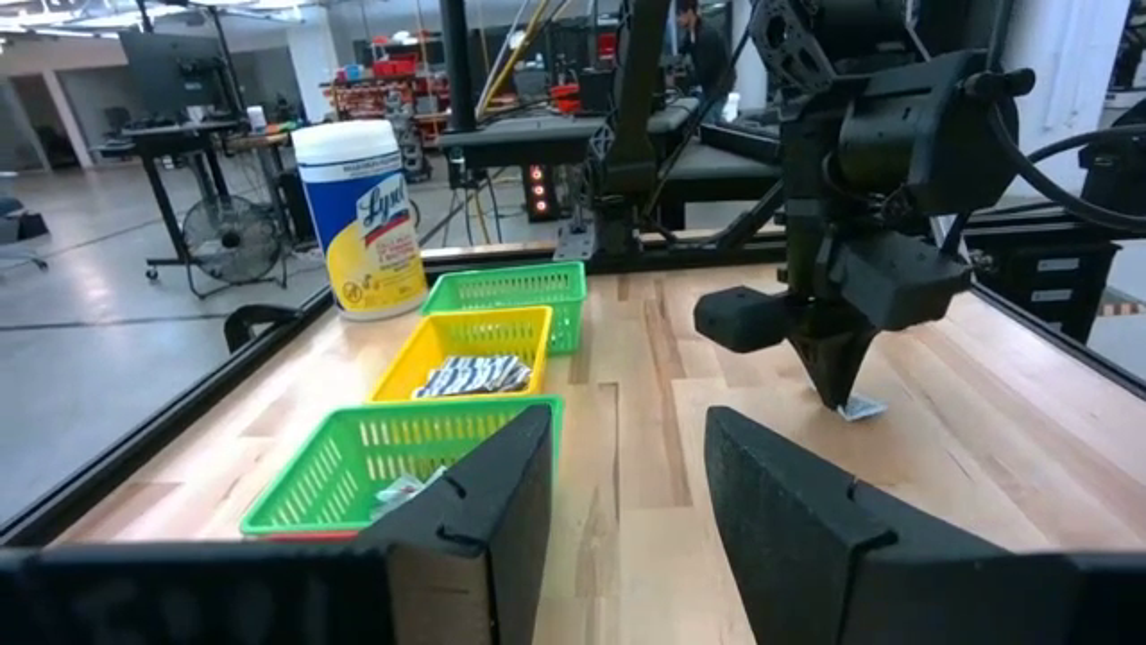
- The fan stays put; to reach it, must the yellow bin at column 495, row 332 move farther from the camera or closer to it?
[A] closer [B] farther
- B
- which way would the fan have to go, left or right, to be in the middle of the frame horizontally?
[A] left [B] right
- B
- I'm trying to figure out the layout here. Is the fan on the left or the right of the yellow bin at column 495, row 332 in the photo?
[A] left [B] right
- A
